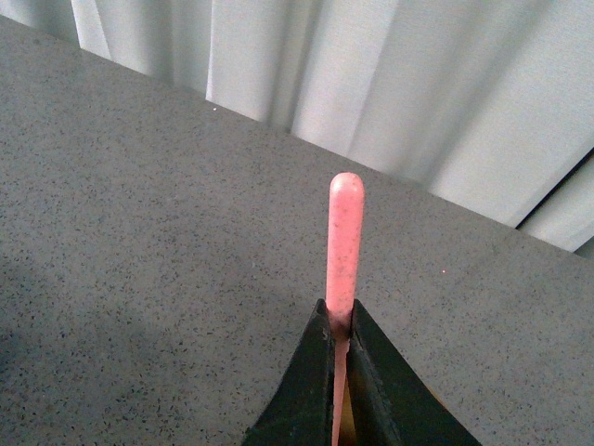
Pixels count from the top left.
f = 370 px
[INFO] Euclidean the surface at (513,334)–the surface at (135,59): 55.2 cm
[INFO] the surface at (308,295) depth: 32.2 cm
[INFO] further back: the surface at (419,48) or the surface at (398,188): The surface at (398,188)
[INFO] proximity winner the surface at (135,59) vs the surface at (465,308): The surface at (465,308)
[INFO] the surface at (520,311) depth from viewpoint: 36.3 cm
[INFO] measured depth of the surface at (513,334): 34.4 cm
